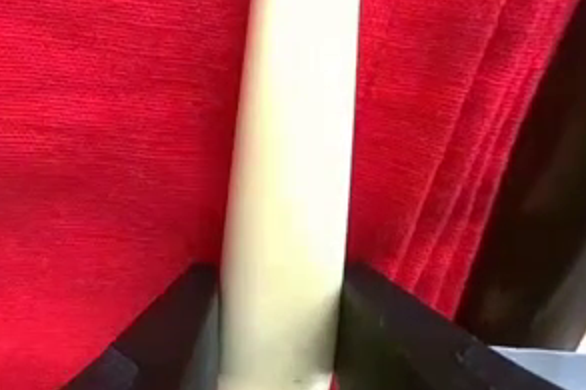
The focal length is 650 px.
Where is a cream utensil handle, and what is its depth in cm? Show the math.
Location: (291, 163)
Edge pixels: (237, 136), (350, 144)
Size in the image = √((350 − 237)² + (144 − 136)²) = 113 px
Actual size ≈ 1.6 cm
Distance from the camera = focal length × actual size ÷ size in the image = 650 × 1.6 ÷ 113 = 9.2 cm
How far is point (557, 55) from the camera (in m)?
0.093
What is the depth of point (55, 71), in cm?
9.3
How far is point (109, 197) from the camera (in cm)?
10.3
